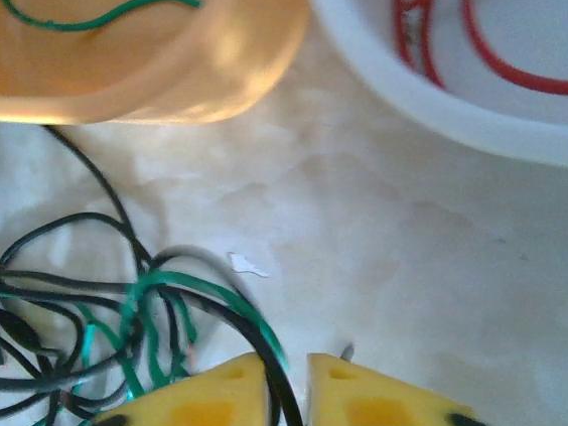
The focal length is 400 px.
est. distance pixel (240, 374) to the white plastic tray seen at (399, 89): 0.062 metres
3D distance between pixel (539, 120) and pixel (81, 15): 0.177 metres
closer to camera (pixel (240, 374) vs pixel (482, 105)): Pixel (240, 374)
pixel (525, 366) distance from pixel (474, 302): 0.024 metres
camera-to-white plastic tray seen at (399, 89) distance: 0.067 metres
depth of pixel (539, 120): 0.115 metres
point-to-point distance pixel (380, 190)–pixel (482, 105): 0.040 metres
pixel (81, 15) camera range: 0.168 metres
